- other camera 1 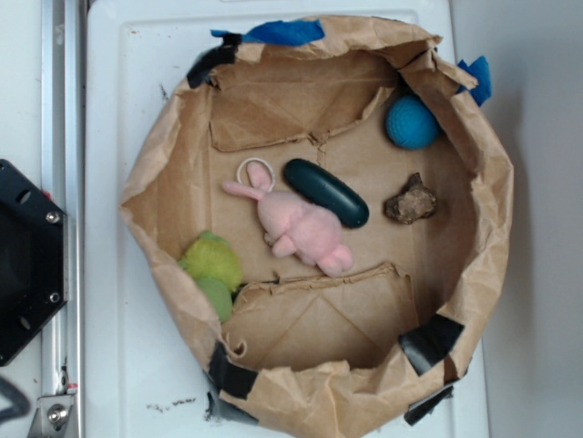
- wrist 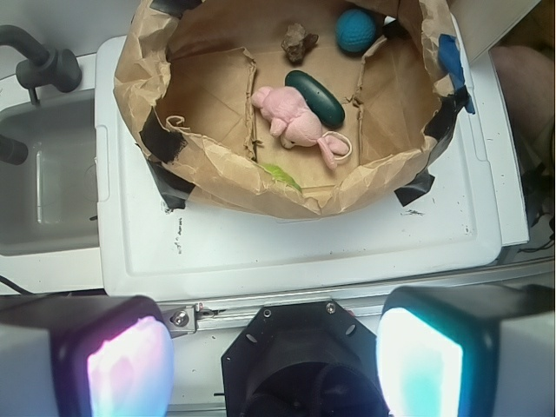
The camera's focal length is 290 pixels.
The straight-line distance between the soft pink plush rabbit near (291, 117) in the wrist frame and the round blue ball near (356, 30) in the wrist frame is 11.3 centimetres.
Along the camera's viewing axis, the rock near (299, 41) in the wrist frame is 27.8 centimetres out.
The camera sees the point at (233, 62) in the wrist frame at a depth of 29.9 centimetres.
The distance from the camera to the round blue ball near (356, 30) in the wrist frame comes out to 27.1 centimetres.
